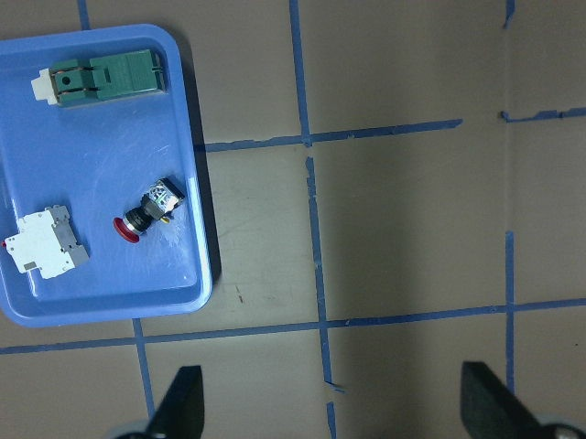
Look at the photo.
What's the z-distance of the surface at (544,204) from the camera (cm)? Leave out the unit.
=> 51.5
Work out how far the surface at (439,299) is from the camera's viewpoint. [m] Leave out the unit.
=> 0.537
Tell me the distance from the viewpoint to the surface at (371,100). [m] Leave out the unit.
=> 0.493
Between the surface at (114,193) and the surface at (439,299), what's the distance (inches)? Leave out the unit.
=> 16.7
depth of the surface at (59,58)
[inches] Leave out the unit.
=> 18.6
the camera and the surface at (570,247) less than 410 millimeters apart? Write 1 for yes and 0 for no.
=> 0
